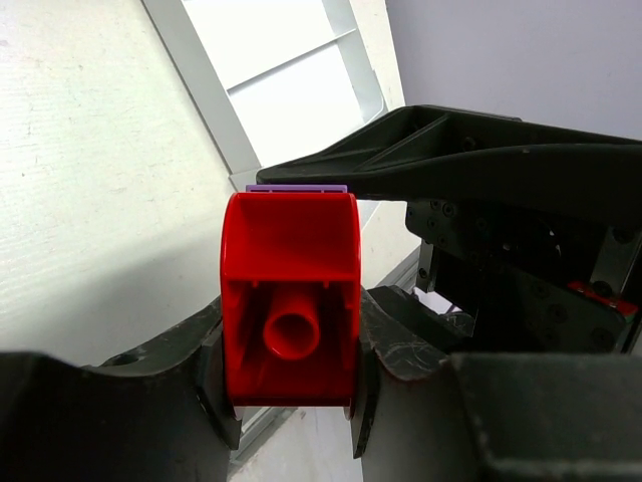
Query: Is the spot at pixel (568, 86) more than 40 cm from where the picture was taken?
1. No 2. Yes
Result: 2.
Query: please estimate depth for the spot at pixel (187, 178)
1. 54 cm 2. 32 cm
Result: 2.
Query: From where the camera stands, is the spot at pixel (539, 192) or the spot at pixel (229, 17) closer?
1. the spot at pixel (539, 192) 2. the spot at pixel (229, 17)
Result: 1.
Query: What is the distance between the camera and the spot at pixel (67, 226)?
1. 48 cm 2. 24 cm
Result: 2.
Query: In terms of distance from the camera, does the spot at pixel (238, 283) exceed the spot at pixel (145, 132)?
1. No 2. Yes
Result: 1.
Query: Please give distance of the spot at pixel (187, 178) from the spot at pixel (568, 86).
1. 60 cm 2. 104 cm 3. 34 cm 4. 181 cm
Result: 1.
